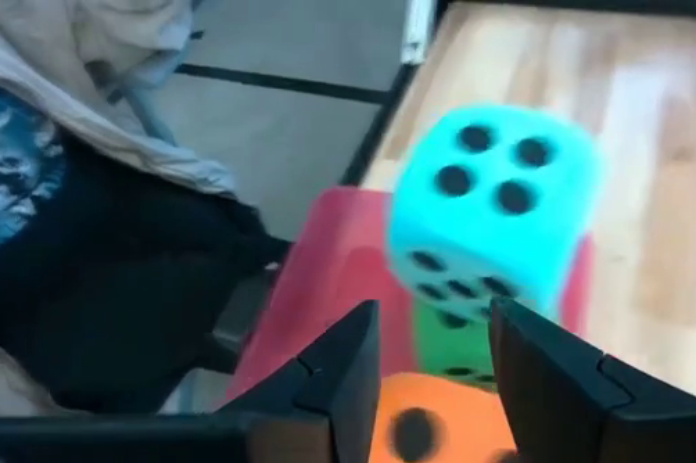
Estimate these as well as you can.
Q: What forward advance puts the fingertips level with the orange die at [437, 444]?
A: Approximately 0.013 m
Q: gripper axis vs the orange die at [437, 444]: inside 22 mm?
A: Nope
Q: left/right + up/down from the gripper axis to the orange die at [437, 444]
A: Right 0.001 m / down 0.050 m
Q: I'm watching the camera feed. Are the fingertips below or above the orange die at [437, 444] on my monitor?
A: Above
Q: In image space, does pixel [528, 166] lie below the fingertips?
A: Nope
